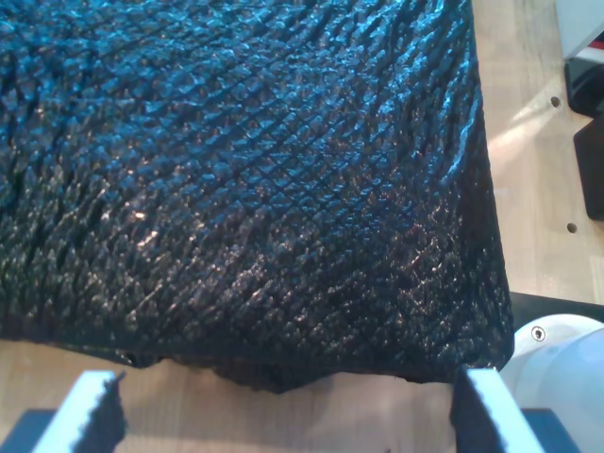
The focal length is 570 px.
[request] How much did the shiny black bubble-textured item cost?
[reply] I can't tell its price from a photo.
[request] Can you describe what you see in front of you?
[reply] A black, shiny, bubble-textured sheet or pouch covers most of the view, with a bluish sheen towards the top, and it lies on a pale wooden surface. Two gripper fingertips show at the bottom edge. On the right there are a rounded white part with a screw and some black and white items, along with small holes in the wood.
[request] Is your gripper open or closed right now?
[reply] It's open, with a wide gap between the two fingertips.
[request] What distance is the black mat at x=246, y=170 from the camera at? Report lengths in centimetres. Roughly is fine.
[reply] 24cm.
